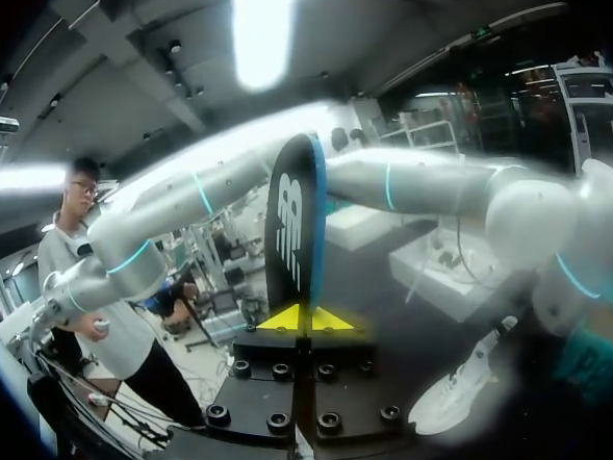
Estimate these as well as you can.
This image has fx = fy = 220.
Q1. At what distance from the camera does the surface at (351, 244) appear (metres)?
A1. 1.166 m

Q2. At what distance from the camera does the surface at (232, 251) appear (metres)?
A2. 3.271 m

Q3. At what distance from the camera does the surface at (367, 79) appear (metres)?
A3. 3.913 m

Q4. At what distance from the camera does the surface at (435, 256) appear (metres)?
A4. 0.697 m

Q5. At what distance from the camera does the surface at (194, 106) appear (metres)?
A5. 3.215 m

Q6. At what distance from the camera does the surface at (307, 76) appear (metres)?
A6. 3.772 m

